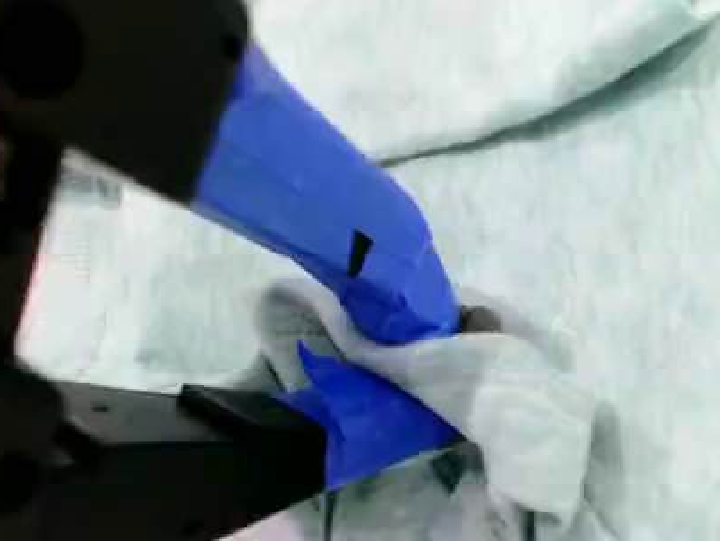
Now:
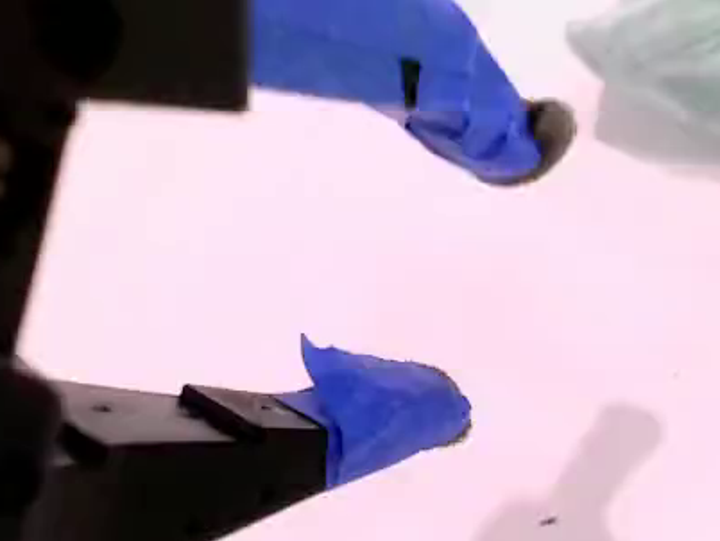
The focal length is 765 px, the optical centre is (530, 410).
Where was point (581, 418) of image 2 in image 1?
out of view
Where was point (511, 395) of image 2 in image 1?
out of view
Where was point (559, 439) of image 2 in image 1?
out of view
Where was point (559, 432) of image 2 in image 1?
out of view
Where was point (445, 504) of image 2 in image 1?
out of view
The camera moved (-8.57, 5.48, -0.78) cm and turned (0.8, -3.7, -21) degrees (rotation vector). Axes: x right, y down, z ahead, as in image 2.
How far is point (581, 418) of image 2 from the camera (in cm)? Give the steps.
In image 1: out of view, so can't triangulate
Depth by eye ≈ 19.5 cm
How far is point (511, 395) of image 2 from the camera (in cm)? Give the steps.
In image 1: out of view, so can't triangulate
Depth by eye ≈ 21.0 cm
